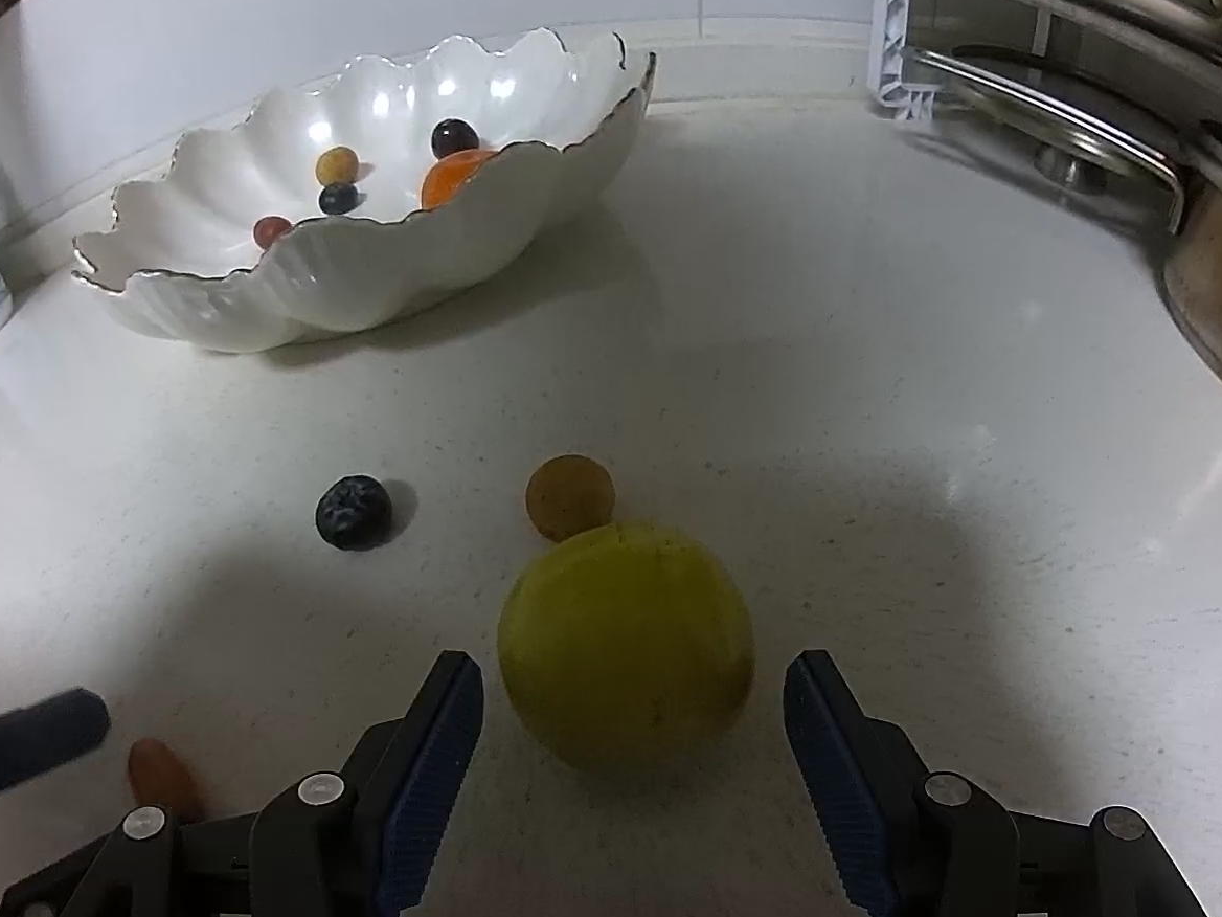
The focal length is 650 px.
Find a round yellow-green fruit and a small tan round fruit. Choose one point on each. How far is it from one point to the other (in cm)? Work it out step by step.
Round yellow-green fruit: at (626, 630), depth ≈ 10.3 cm
Small tan round fruit: at (568, 493), depth ≈ 15.6 cm
Gap across the image ≈ 2.6 cm
Depth gap = 15.6 − 10.3 = 5.3 cm
Straight-line distance = √(gap across the image² + depth gap²) = √(2.6² + 5.3²) = 5.9 cm
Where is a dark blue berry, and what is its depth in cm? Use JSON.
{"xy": [353, 512], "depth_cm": 16.0}
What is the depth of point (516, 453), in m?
0.187
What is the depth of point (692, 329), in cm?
22.1
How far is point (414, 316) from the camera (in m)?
0.237
